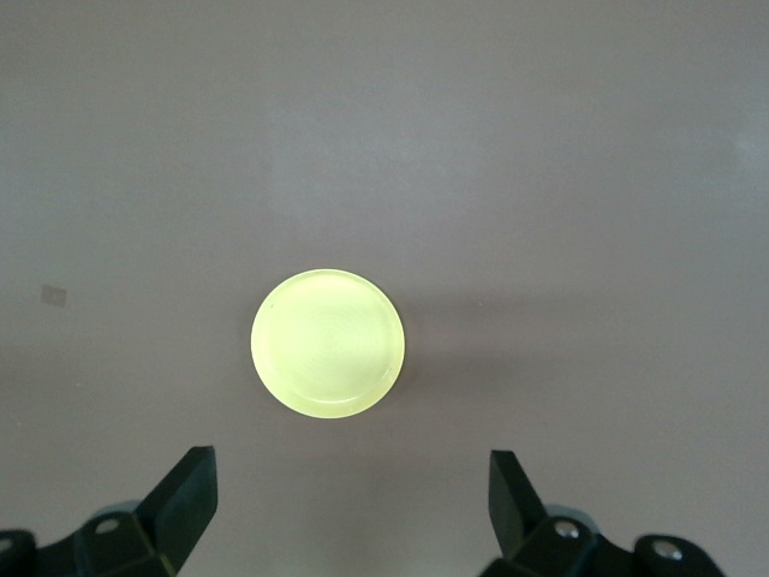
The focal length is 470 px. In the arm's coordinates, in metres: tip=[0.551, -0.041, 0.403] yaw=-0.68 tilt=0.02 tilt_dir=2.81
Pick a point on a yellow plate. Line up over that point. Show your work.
Yellow plate: at (327, 333)
Where the gripper would land: (382, 299)
Offset right in the image ≈ -0.068 m
Offset up in the image ≈ -0.043 m
Image right, in the arm's axes = (cos(yaw), sin(yaw)) = (cos(-0.68), sin(-0.68)) = (0.778, -0.629)
Image up, in the arm's axes = (-sin(yaw), cos(yaw)) = (0.629, 0.778)
Move = offset right × image right + offset up × image up = -0.068 × (0.778, -0.629) + (-0.043) × (0.629, 0.778) = (-0.080, 0.009) m
Target = tip + move = (0.551, -0.041) + (-0.080, 0.009) = (0.471, -0.032) m
Distance to move = √((-0.080)² + 0.009²) = 0.081 m
Lined up before moving (within 0.02 m)? 0.081 ≥ 0.02, so no
